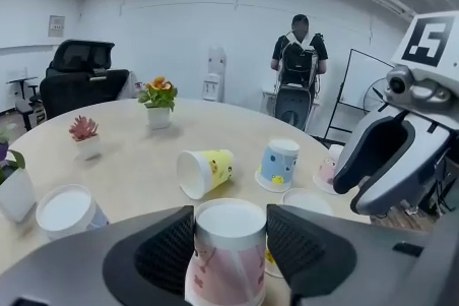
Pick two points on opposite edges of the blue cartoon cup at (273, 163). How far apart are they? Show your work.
Real size ≈ 5.6 cm
Opposite edges: (262, 161), (294, 168)
Size in the image = sqrt((294 - 262)^2 + (168 - 161)^2) = 33 px
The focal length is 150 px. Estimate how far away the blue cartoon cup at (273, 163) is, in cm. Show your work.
Distance = focal length * real size / size in the image = 150 * 5.6 / 33 = 25.5 cm
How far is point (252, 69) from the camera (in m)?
2.51
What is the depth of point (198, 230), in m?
0.09
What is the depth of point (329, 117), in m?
2.46
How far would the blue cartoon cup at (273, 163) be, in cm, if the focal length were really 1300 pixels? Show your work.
Distance = focal length * real size / size in the image = 1300 * 5.6 / 33 = 220.6 cm
